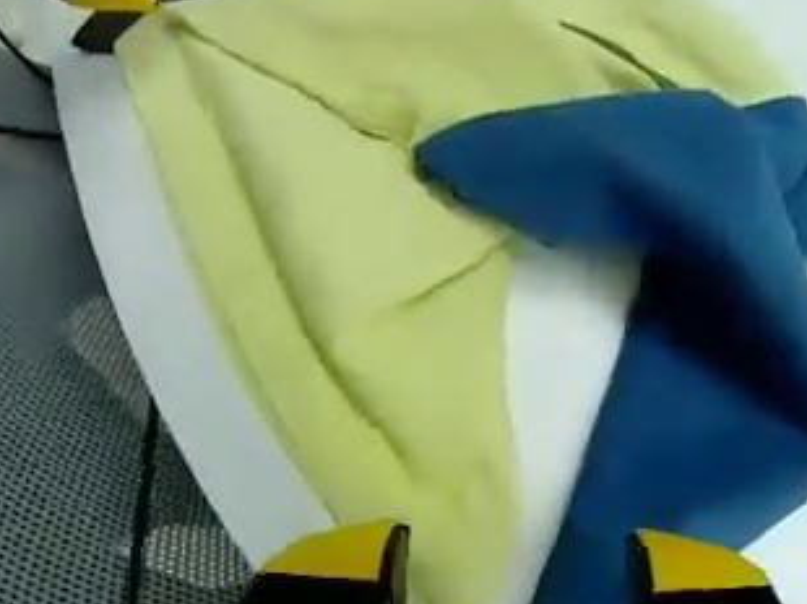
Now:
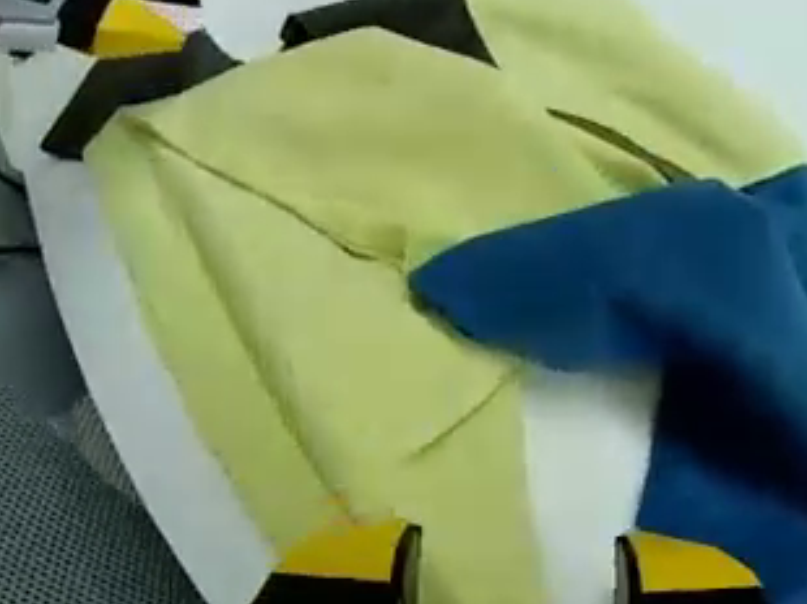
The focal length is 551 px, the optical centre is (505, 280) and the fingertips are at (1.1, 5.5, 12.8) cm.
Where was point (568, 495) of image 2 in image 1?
[543, 362]
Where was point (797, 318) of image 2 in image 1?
[776, 231]
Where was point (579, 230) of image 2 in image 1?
[575, 119]
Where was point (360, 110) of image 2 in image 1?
[381, 10]
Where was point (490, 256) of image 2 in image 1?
[490, 134]
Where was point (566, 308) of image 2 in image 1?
[557, 188]
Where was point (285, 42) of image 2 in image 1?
out of view
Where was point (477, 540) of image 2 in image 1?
[448, 394]
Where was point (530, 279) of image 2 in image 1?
[526, 158]
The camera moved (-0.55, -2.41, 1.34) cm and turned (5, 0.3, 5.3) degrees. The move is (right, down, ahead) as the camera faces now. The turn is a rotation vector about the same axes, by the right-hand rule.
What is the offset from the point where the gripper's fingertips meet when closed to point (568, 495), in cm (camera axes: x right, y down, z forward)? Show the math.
Match in image 1: (543, 362)
Lens distortion: too large to triangulate
Estimated depth ≈ 15.6 cm
Right of the camera ≈ 1.9 cm
Down from the camera ≈ 6.5 cm
From the fingertips = (right, down, depth) − fingertips = (1.9, 6.5, 15.6) − (1.1, 5.5, 12.8) = (0.8, 1.0, 2.8) cm
Would the fingertips close on that exact spot? no
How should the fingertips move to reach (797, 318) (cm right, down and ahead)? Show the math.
Match in image 1: (776, 231)
Lens distortion: too large to triangulate
Estimated depth ≈ 13.3 cm
Right of the camera ≈ 7.8 cm
Down from the camera ≈ 1.0 cm
From the fingertips = (right, down, depth) − fingertips = (7.8, 1.0, 13.3) − (1.1, 5.5, 12.8) = (6.7, -4.5, 0.5) cm
Would the fingertips close on that exact spot? no
